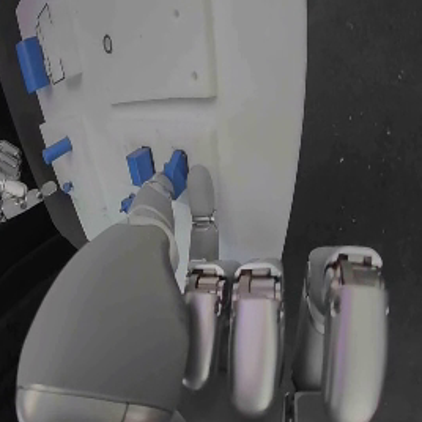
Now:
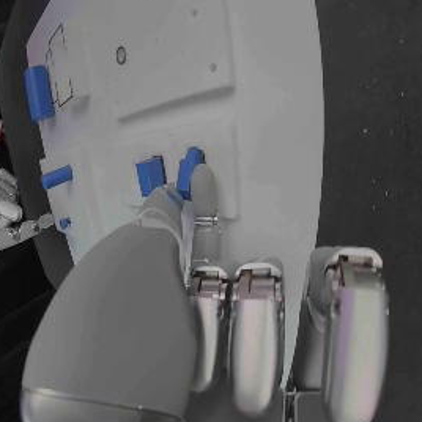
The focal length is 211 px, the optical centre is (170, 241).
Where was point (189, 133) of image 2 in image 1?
[175, 131]
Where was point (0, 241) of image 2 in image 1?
[9, 211]
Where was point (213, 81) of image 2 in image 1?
[195, 89]
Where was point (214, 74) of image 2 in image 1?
[196, 83]
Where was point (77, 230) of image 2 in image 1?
[80, 194]
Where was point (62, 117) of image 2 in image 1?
[57, 90]
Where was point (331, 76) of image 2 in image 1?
[314, 99]
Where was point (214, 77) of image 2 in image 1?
[196, 86]
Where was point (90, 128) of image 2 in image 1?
[85, 104]
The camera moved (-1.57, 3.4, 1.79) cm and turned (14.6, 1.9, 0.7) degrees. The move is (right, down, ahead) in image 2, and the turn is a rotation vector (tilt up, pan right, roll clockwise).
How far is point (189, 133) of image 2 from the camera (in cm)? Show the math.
Same point in image 1: (175, 131)
Lens distortion: too large to triangulate
Estimated depth ≈ 13.1 cm
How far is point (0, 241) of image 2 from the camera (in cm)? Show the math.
Same point in image 1: (9, 211)
Lens distortion: too large to triangulate
Estimated depth ≈ 24.2 cm
